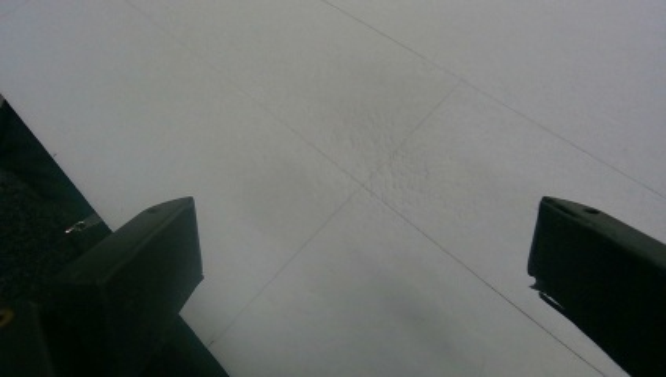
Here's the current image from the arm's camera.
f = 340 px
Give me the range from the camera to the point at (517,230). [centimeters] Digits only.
17.0

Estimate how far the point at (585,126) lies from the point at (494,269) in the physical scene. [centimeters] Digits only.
10.1

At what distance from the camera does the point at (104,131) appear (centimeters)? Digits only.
21.3

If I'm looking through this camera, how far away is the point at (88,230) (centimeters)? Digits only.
18.7

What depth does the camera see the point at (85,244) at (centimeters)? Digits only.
18.4

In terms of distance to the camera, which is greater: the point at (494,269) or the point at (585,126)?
point at (585,126)

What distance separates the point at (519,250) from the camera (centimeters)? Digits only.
16.5

